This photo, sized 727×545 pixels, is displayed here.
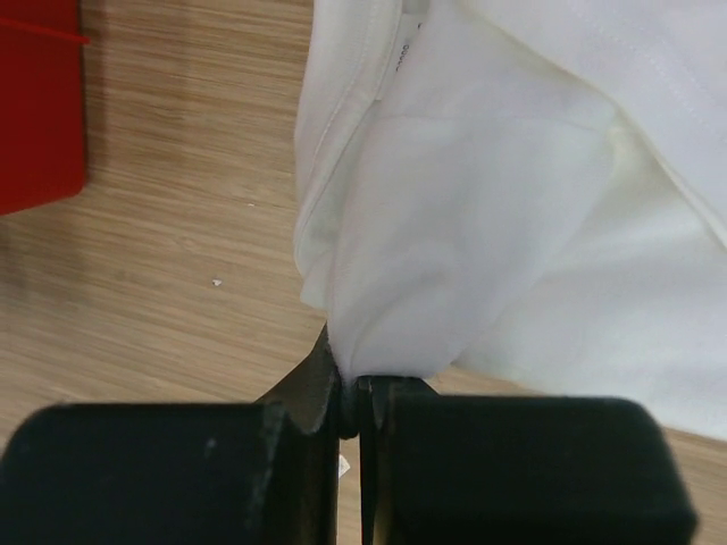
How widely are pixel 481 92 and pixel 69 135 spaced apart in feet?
0.483

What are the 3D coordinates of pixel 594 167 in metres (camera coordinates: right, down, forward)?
(0.068, -0.032, 0.131)

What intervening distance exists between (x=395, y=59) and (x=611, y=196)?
0.076 m

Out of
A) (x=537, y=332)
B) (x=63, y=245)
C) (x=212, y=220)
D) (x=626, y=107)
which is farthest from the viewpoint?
(x=63, y=245)

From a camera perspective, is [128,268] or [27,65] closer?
[27,65]

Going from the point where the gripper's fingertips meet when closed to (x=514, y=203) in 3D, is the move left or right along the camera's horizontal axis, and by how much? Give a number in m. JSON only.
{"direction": "right", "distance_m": 0.048}

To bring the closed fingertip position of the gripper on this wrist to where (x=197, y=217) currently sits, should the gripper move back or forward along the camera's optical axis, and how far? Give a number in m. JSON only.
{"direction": "forward", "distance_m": 0.027}

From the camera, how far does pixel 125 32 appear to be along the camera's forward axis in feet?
0.522

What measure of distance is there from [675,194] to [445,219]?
2.64 inches

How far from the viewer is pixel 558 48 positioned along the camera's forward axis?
12.1 cm

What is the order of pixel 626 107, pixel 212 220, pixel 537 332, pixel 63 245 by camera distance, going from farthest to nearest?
pixel 63 245 > pixel 212 220 > pixel 537 332 > pixel 626 107

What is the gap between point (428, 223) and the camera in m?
0.132

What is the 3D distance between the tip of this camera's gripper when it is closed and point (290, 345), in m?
0.047

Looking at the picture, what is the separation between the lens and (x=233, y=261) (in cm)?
17.9

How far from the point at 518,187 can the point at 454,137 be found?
0.079ft

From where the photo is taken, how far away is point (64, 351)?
0.216 meters

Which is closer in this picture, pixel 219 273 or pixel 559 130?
pixel 559 130

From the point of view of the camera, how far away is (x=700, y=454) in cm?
15.9

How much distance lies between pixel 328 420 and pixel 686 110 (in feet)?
0.412

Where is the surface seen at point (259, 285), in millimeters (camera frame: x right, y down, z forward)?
(-42, 4, 179)

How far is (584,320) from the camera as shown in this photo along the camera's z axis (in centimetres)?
14.3

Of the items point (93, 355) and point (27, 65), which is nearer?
point (27, 65)

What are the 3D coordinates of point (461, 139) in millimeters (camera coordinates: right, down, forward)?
(28, -39, 129)

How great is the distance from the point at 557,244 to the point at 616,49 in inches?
2.18

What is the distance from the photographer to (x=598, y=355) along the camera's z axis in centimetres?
14.5

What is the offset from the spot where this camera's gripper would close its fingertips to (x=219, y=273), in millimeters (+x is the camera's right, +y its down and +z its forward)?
(-56, -19, 33)

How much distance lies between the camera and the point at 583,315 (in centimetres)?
14.3
